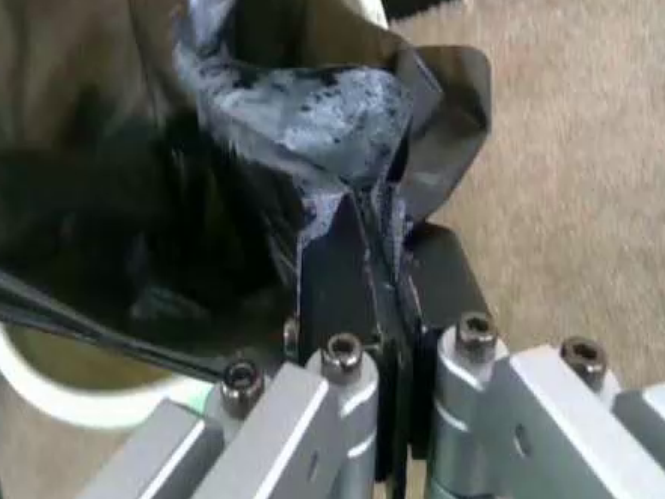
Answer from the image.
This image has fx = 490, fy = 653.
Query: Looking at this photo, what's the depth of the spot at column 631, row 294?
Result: 43.2 cm
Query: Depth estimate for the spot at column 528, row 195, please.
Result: 49.1 cm
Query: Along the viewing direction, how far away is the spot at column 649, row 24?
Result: 52.8 cm
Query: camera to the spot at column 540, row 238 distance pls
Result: 47.1 cm
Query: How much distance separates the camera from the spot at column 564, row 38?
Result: 54.9 cm
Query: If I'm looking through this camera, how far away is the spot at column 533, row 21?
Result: 56.9 cm
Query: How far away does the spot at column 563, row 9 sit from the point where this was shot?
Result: 56.3 cm
